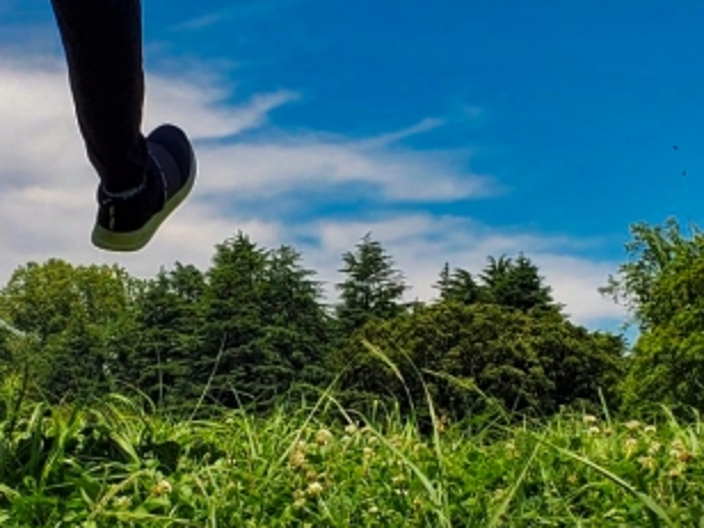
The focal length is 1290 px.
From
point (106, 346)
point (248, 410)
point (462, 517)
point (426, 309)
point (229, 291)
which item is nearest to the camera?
point (462, 517)

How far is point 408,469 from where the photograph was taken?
3122mm

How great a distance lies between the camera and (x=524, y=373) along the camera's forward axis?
51181 mm

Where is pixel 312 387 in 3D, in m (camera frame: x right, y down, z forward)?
(-0.13, 0.40, 4.14)

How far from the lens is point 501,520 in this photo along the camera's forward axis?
283 centimetres

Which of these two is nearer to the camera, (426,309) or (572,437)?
(572,437)

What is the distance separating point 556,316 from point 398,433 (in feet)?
188

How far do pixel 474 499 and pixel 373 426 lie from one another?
3.02 feet

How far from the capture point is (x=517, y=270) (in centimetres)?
6668

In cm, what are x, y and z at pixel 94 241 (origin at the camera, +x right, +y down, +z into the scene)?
(-75, -7, 374)

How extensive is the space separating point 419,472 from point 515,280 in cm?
6369

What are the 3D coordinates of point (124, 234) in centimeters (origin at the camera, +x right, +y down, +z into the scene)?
(-64, -8, 363)

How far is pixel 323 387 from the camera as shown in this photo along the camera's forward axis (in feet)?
13.3

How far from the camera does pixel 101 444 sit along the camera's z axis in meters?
3.32

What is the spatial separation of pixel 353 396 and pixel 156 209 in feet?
3.16

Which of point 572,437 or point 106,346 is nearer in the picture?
point 572,437

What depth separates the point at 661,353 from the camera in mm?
51552

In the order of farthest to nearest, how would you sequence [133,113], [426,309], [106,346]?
[426,309]
[106,346]
[133,113]

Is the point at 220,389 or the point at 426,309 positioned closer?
the point at 220,389

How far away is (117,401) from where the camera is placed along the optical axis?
12.8 feet

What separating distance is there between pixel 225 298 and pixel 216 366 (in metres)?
37.6

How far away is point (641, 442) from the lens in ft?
11.6

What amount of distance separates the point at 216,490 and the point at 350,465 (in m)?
0.45
